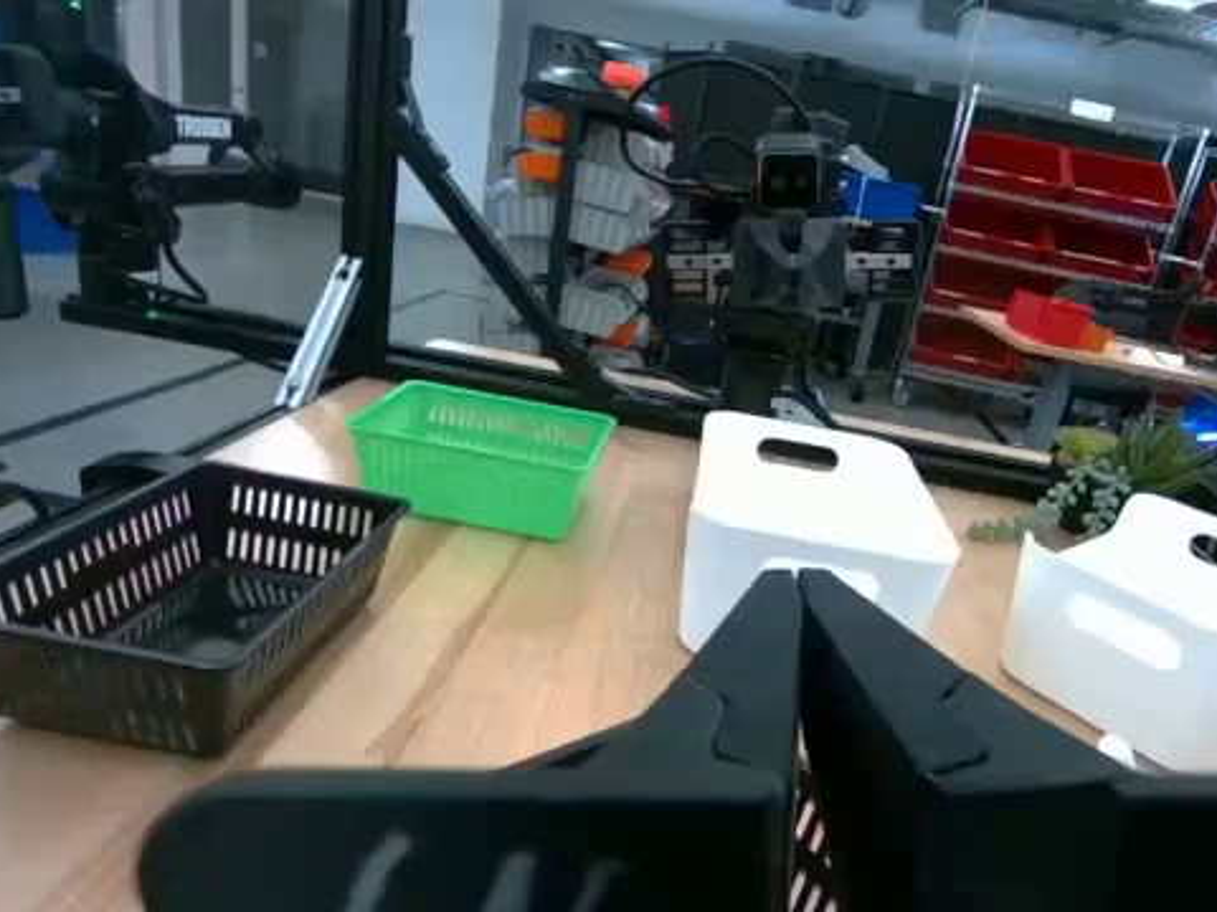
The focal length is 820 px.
Question: Grasp planning: width of the green basket near x=488, y=457? Answer in mm.
Answer: 141

Question: Which of the black slotted plastic basket near x=178, y=581 and the green basket near x=488, y=457 is at the greater distance from the camera?
Answer: green basket

Question: Measure the straight-line distance from the black slotted plastic basket near x=178, y=581 to the green basket near x=488, y=457. Answer in mm.
Answer: 165

